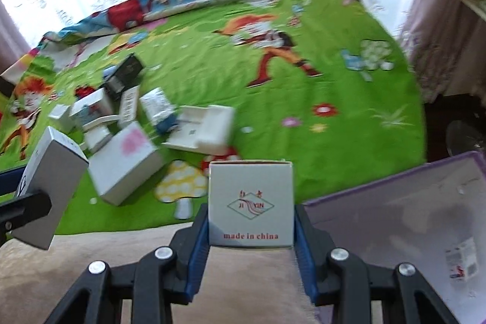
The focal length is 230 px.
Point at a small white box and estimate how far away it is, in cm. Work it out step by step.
Position in the image: (250, 201)
Endpoints: (250, 160), (250, 247)
Size in pixels = 247 - 160 = 87 px
True size ≈ 4.1 cm
Distance = focal length × true size / size in pixels = 230 × 4.1 / 87 = 10.8 cm
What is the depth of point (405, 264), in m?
0.07
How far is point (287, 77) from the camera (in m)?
0.34
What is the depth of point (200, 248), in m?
0.09
